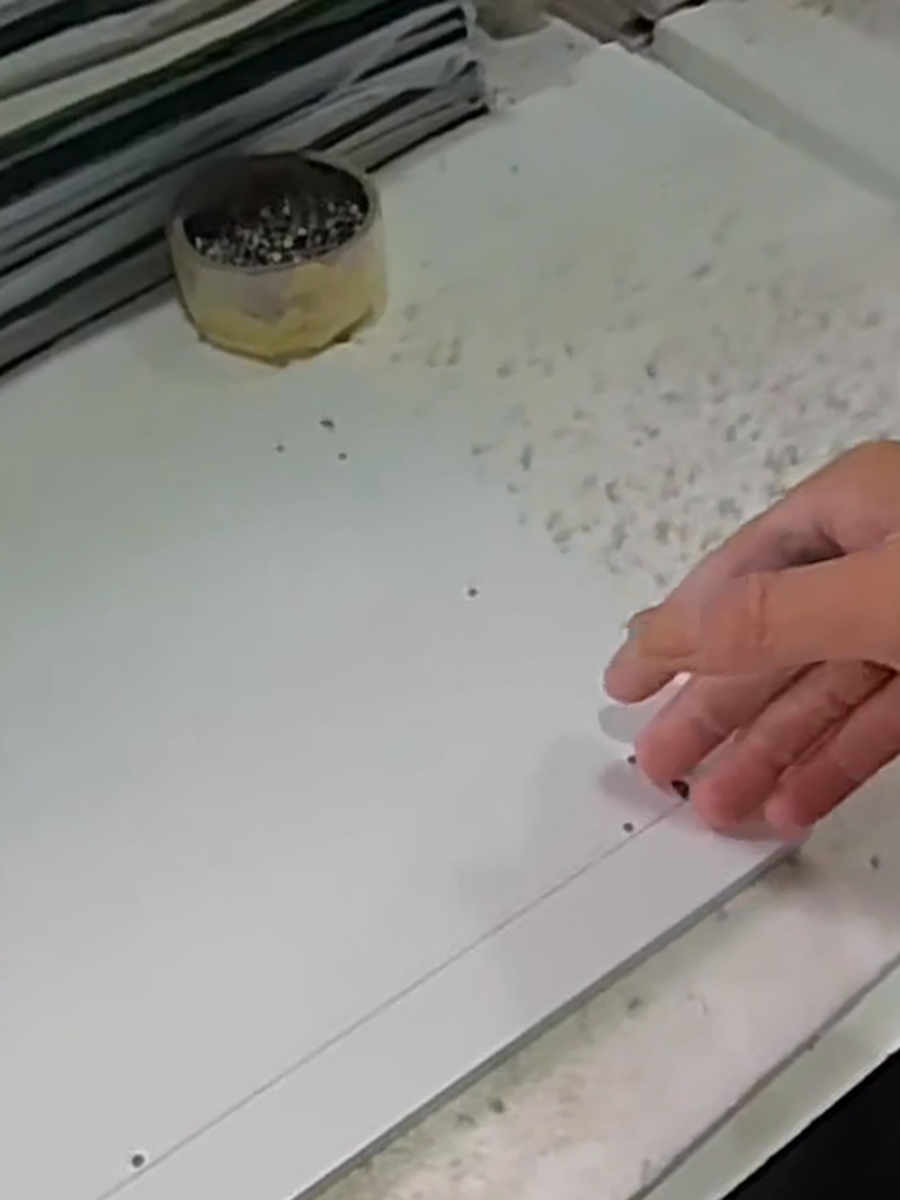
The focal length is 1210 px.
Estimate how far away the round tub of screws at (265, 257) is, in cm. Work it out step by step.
Endpoints: (171, 257), (386, 259)
Actual span ≈ 8.7 cm
Span in the image = √((386 - 171)² + (259 - 257)²) = 215 px
Distance from the camera = focal length · actual span / span in the image = 1210 · 8.7 / 215 = 49.0 cm
